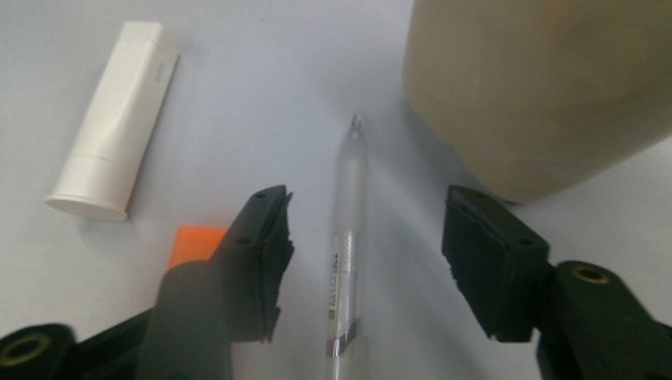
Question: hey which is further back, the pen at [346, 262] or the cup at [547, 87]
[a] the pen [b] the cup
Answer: a

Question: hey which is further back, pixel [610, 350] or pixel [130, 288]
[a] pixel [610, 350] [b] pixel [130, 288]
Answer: b

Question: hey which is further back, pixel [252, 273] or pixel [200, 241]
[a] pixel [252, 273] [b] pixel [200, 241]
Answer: b

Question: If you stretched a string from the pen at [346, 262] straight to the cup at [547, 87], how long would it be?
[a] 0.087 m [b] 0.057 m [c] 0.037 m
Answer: a

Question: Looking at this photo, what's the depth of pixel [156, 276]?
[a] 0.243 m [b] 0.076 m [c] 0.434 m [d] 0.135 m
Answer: d

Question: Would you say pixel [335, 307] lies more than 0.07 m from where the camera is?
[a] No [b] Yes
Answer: b

